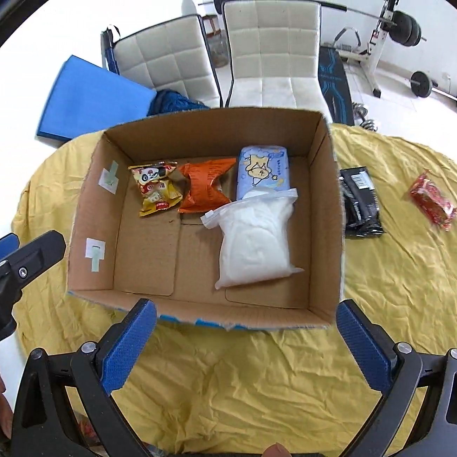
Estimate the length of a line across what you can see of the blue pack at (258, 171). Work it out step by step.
Physical span: about 6.8 cm
Edge pixels: (237, 173), (289, 169)
Span in pixels = sqrt((289 - 237)^2 + (173 - 169)^2) = 52 px
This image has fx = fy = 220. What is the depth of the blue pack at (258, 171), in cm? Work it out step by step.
Distance = focal length * physical span / span in pixels = 220 * 6.8 / 52 = 28.8 cm
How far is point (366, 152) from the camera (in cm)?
31.2
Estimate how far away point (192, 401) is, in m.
0.247
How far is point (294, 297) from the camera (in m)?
0.271
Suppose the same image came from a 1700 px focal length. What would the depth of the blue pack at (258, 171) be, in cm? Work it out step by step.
Distance = focal length * physical span / span in pixels = 1700 * 6.8 / 52 = 222.3 cm
